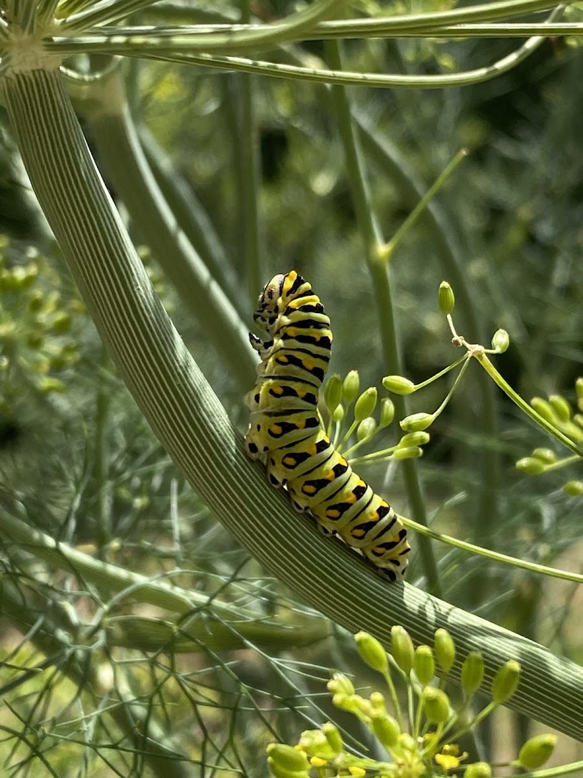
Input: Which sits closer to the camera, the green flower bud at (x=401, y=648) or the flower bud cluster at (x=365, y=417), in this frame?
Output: I'd say the green flower bud.
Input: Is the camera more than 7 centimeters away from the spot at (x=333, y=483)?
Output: yes
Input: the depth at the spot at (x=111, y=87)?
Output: Depth: 20.3 centimeters.
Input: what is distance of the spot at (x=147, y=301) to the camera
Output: Somewhere near 14.6 centimeters.
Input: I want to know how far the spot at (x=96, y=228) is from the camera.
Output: Maybe 14.3 centimeters.
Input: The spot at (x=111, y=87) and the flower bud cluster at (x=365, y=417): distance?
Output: approx 7.5 centimeters
